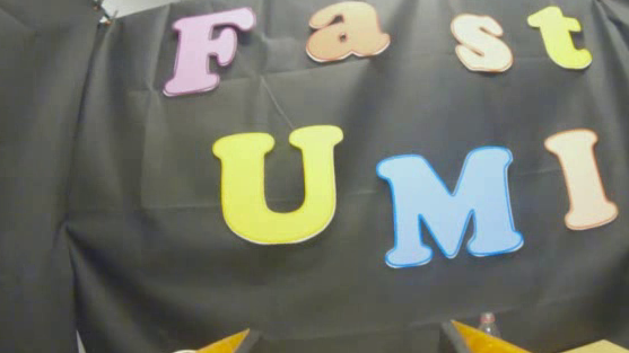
Estimate how far from the lens pixel <354, 36> is. Answer in inches. Tell me briefly. -> Looks like 40.5 inches.
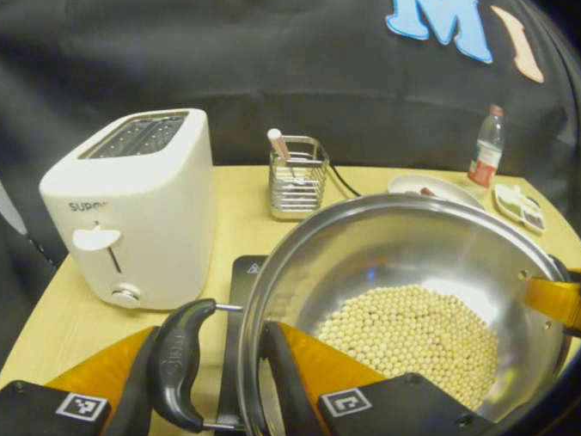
Estimate how far from the lens the pot at <415, 274> is. Answer in inches. Tell me briefly. -> Looks like 10.1 inches.
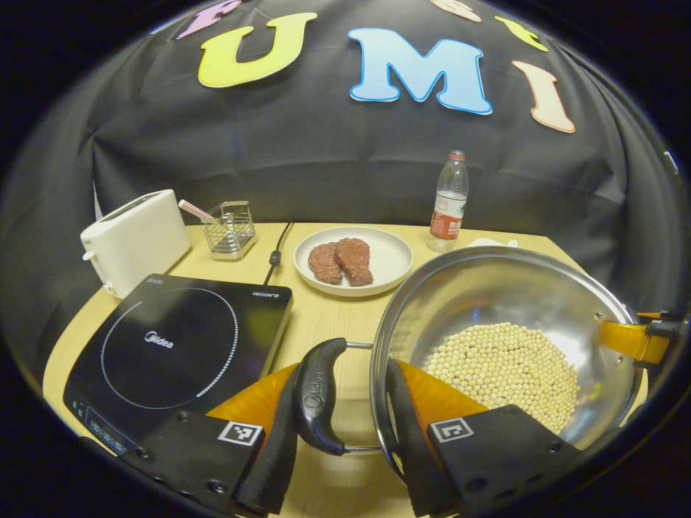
Estimate how far from the lens the steel pot at <504, 304> is. Answer in inches. Tell me briefly. -> Looks like 8.8 inches.
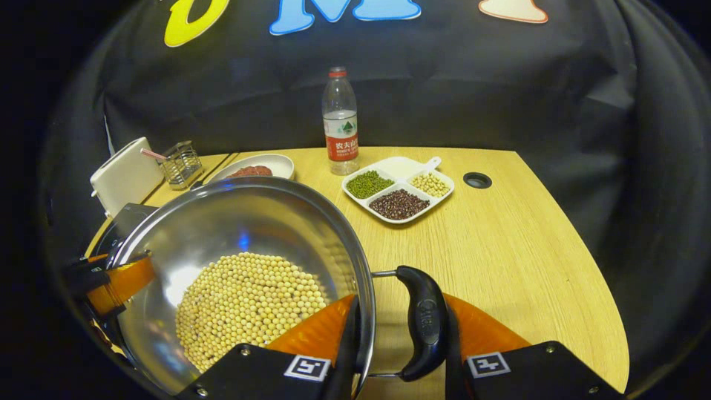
Estimate how far from the lens the wooden table at <510, 260> is. Answer in inches. Tell me briefly. -> Looks like 9.6 inches.
